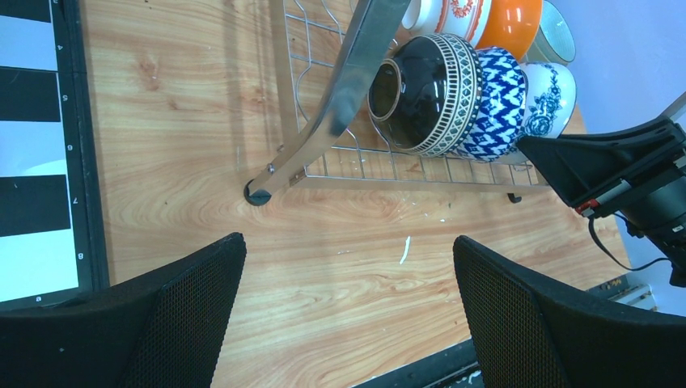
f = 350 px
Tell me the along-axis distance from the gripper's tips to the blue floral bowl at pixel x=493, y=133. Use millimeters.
171
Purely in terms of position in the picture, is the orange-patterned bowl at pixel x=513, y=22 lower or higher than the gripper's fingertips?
higher
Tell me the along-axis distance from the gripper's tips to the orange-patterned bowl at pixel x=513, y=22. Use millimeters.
309
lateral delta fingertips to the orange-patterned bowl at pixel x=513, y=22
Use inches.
right by 6.8
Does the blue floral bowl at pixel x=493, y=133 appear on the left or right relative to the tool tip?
right
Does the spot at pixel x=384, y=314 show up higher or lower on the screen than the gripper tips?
lower
